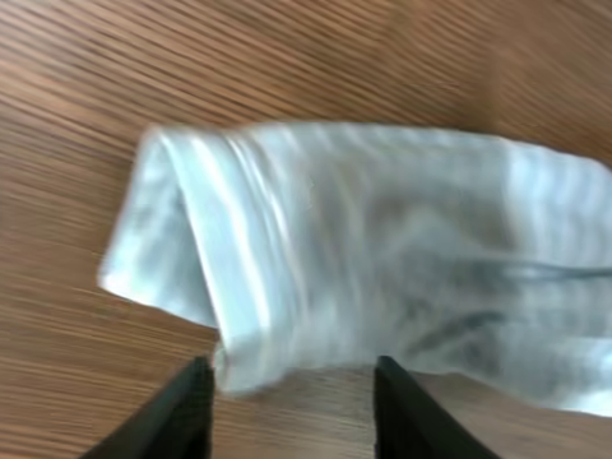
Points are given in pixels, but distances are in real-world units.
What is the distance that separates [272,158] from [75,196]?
64 mm

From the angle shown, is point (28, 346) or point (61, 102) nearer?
point (61, 102)

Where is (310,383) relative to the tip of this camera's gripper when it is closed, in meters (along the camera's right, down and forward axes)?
(0.005, 0.032, 0.082)

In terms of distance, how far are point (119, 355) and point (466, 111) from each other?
15.4cm

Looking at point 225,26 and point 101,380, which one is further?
point 101,380

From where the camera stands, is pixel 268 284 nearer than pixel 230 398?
Yes

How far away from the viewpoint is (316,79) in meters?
0.130

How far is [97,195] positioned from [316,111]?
7.5 cm

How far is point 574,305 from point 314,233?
122mm

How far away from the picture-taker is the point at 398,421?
0.073m

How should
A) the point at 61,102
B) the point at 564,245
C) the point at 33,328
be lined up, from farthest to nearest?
the point at 564,245 > the point at 33,328 > the point at 61,102

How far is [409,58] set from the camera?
133 mm

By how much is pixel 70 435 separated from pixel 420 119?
182 millimetres

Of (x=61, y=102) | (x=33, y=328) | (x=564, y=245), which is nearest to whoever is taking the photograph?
(x=61, y=102)

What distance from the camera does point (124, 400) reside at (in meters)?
0.163

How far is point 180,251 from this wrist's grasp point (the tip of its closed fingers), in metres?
0.062

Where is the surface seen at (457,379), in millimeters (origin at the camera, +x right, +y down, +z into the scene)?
(70, 69, 192)

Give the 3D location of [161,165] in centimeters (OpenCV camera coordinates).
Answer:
(-4.5, -2.0, 12.6)

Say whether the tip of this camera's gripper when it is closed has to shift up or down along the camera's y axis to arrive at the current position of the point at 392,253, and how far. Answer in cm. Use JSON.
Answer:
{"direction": "up", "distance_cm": 2.5}

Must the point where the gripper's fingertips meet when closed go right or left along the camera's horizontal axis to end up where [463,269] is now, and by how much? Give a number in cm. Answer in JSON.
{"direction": "right", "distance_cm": 6.5}

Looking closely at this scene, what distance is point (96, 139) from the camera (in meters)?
0.124

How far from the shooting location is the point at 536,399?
7.89 inches

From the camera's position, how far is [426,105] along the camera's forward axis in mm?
140

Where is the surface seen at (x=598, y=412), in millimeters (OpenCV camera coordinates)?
(148, 93, 210)

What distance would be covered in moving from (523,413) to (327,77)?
0.194 m

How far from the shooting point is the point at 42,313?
0.466 feet

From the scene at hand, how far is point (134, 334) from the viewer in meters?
0.152
